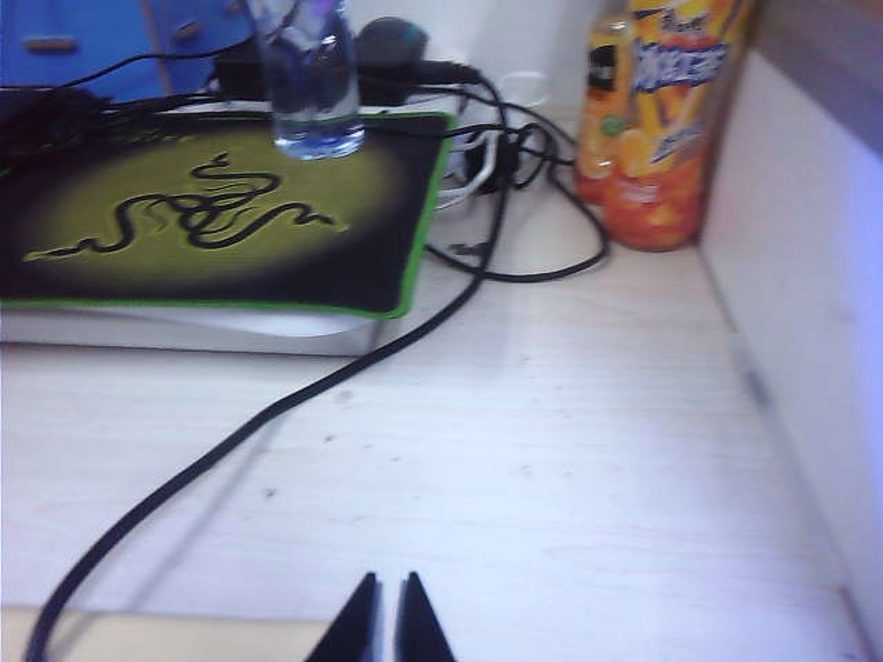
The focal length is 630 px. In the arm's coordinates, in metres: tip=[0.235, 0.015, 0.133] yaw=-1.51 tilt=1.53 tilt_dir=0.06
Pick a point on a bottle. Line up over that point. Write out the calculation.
Bottle: pixel (305, 37)
Spot straight below the gripper: below the picture
Offset right in the picture ≈ -0.080 m
Offset up in the picture ≈ 0.338 m
Picture right, in the arm's axes = (cos(yaw), sin(yaw)) = (cos(-1.51), sin(-1.51)) = (0.061, -0.998)
Picture up, in the arm's axes = (-sin(yaw), cos(yaw)) = (0.998, 0.061)
Move = offset right × picture right + offset up × picture up = -0.080 × (0.061, -0.998) + 0.338 × (0.998, 0.061) = (0.332, 0.100) m
Target = tip + move = (0.235, 0.015) + (0.332, 0.100) = (0.567, 0.115) m
Distance to move = √(0.332² + 0.100²) = 0.347 m
Lined up to begin with (within 0.02 m)? 0.347 ≥ 0.02, so no
